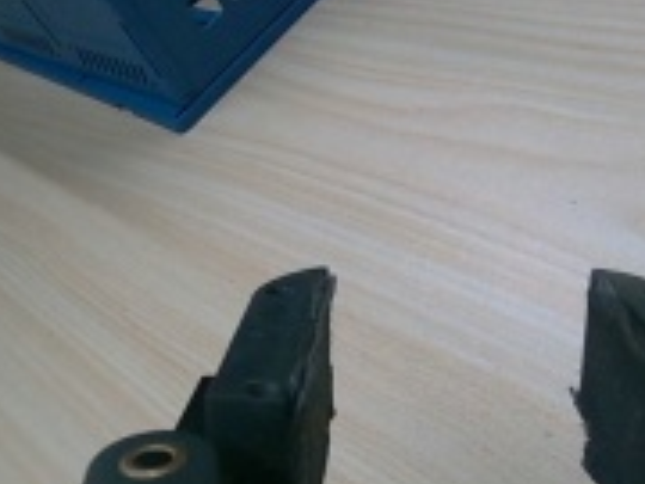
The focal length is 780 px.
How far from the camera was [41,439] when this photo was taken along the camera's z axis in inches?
9.18

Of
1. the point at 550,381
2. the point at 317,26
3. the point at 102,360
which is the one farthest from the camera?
the point at 317,26

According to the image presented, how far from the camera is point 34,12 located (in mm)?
336

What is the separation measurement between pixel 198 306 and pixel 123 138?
0.11 metres

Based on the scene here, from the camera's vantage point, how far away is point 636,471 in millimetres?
81

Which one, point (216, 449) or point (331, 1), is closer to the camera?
point (216, 449)

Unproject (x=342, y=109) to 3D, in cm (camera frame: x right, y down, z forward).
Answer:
(0.7, -4.6, 27.3)

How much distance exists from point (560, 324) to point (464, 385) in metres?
0.03

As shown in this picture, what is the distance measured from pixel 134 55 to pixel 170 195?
56 millimetres

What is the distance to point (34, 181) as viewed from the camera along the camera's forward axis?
1.082 ft

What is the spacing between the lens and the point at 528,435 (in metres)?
0.17

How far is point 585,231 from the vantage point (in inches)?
7.70

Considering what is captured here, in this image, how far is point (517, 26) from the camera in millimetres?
260

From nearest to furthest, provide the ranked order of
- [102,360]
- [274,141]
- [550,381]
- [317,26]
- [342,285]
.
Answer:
1. [550,381]
2. [342,285]
3. [102,360]
4. [274,141]
5. [317,26]

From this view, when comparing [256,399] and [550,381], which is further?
[550,381]

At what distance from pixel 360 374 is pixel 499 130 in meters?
0.09

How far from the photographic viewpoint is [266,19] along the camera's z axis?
31.7 centimetres

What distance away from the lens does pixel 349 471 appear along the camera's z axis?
181mm

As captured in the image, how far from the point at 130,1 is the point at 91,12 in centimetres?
2.3

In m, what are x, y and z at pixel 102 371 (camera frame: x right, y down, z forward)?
(-0.066, 0.039, 0.240)

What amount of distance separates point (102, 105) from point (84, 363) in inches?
5.55

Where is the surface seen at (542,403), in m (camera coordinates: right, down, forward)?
(0.050, 0.037, 0.171)
